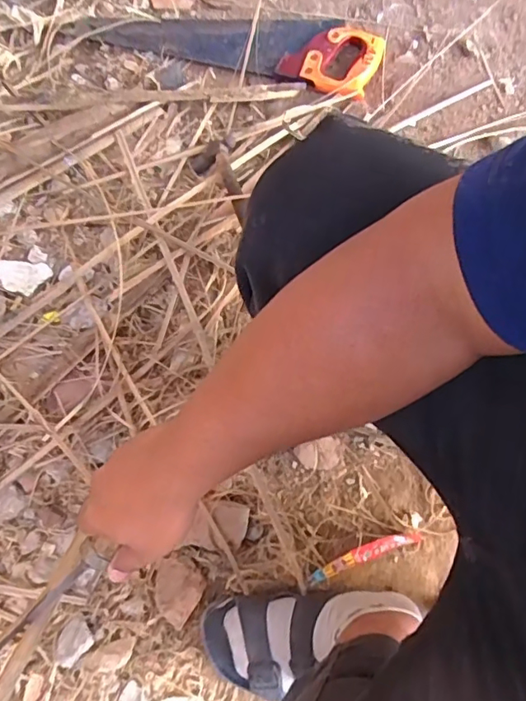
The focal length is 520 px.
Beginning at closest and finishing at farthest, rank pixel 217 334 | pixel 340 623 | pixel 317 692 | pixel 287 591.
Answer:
pixel 317 692 → pixel 340 623 → pixel 287 591 → pixel 217 334

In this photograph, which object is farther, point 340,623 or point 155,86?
point 155,86

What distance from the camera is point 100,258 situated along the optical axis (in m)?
0.771

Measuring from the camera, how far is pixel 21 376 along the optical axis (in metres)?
0.734

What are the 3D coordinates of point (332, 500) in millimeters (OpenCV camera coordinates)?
(93, 198, 710)

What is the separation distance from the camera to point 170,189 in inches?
31.21

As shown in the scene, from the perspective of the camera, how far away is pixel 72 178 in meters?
0.811

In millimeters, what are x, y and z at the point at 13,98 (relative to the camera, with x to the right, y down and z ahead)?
(-392, -398, 811)

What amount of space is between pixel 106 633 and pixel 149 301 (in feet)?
1.402

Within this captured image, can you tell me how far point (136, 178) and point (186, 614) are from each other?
0.601 metres

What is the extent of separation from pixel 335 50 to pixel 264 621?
824 millimetres

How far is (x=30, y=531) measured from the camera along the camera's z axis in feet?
2.325

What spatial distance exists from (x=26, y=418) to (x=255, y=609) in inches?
14.85

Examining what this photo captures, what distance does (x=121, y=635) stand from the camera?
26.76 inches

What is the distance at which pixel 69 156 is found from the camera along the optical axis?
2.608ft

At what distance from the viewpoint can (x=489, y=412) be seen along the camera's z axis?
1.106 feet

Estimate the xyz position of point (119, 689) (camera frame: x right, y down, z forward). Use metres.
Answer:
(-0.172, 0.407, 0.666)

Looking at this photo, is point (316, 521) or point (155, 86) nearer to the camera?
point (316, 521)

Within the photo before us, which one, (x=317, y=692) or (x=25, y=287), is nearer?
(x=317, y=692)

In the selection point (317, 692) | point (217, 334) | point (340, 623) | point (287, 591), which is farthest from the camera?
point (217, 334)

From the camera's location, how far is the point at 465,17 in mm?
819

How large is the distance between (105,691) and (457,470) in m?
0.546

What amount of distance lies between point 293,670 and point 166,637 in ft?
0.545
